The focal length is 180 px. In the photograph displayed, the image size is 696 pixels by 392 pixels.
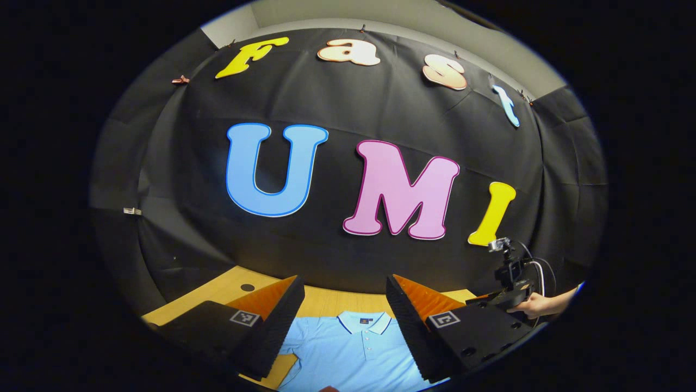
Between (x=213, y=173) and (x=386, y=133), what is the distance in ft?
1.92

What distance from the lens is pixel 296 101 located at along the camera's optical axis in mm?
443

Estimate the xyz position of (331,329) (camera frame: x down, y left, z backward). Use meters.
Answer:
(0.435, 0.059, -0.381)

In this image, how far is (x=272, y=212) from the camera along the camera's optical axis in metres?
0.49

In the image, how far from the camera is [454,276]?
592 millimetres

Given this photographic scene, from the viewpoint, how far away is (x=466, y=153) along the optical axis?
483 mm

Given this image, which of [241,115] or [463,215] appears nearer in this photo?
[241,115]

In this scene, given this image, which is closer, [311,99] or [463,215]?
[311,99]

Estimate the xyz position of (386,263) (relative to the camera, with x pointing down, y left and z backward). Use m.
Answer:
(0.248, -0.119, -0.558)

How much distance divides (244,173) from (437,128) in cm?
62.6

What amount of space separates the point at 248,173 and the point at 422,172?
20.70 inches

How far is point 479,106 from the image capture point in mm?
441

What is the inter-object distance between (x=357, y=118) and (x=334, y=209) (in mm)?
311

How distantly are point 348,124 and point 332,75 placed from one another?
226 millimetres

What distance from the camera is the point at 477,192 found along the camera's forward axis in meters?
0.50

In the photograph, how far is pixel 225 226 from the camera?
1.666 feet

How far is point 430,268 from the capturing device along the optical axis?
57.3cm

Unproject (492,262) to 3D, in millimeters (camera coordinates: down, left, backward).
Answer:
(326, -645, -558)

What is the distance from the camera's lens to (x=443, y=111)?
0.47 meters

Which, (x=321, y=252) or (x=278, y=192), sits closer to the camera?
(x=278, y=192)

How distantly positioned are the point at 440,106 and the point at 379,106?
223 millimetres
